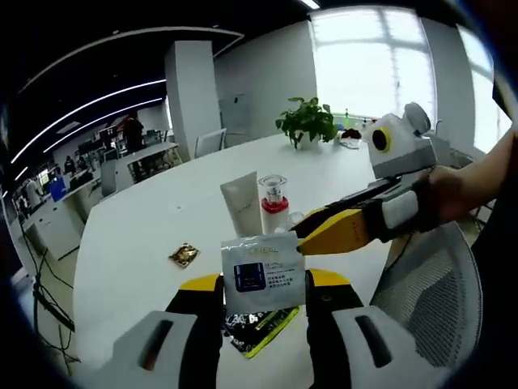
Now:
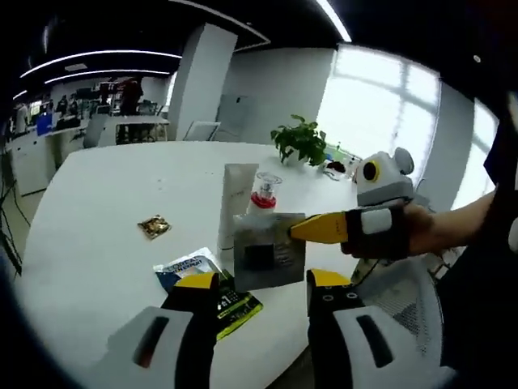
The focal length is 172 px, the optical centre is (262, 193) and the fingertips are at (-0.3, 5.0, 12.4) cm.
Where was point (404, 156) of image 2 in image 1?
[415, 111]
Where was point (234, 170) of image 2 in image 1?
[231, 188]
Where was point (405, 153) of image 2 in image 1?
[415, 108]
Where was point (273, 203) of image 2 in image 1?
[286, 203]
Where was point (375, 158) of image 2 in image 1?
[383, 124]
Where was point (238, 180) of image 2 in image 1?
[238, 196]
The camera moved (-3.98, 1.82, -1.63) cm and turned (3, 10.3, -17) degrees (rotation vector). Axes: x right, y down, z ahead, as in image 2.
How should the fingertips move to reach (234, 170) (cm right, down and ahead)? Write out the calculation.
In image 1: (231, 188)
Lens distortion: small
Corrected for the turn = (231, 188) rotated by (-3, -10.3, 17) degrees = (200, 183)
Disparity in x = 200 − 234 = -34 px
Pixels from centre = 200 − 262 = -62 px
Depth = (focal length × move right − pixels from centre × move ahead) ÷ disparity = (172 × (-3.98) − (-62) × (-1.63)) ÷ (-34) = (-684.56 − 101.06) ÷ (-34) = -785.62 ÷ (-34) = 23.1 cm
Right of the camera ≈ -3.9 cm
Down from the camera ≈ -3.2 cm
From the fingertips = (right, down, depth) − fingertips = (-3.9, -3.2, 23.1) − (-0.3, 5.0, 12.4) = (-3.6, -8.2, 10.7) cm
Is that point where the fingertips would close? no
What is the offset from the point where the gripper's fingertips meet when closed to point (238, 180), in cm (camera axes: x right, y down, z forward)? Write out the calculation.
In image 1: (238, 196)
Lens distortion: small
Corrected for the turn = (238, 196) rotated by (-3, -10.3, 17) degrees = (205, 193)
Disparity in x = 205 − 238 = -33 px
Pixels from centre = 205 − 262 = -57 px
Depth = (focal length × move right − pixels from centre × move ahead) ÷ disparity = (172 × (-3.98) − (-57) × (-1.63)) ÷ (-33) = (-684.56 − 92.91) ÷ (-33) = -777.47 ÷ (-33) = 23.6 cm
Right of the camera ≈ -3.4 cm
Down from the camera ≈ -1.9 cm
From the fingertips = (right, down, depth) − fingertips = (-3.4, -1.9, 23.6) − (-0.3, 5.0, 12.4) = (-3.1, -6.9, 11.2) cm
Is that point where the fingertips would close? no
